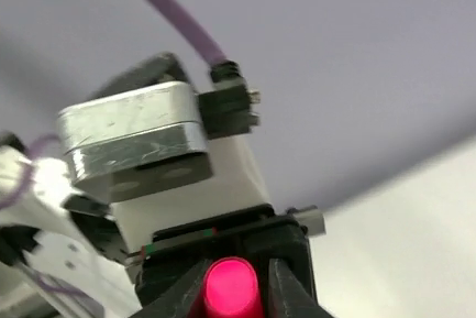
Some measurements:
In the left-right direction, the pink cap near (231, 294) is displaced from the claw by 0.1 centimetres left.
The depth of the pink cap is 12.0 centimetres.
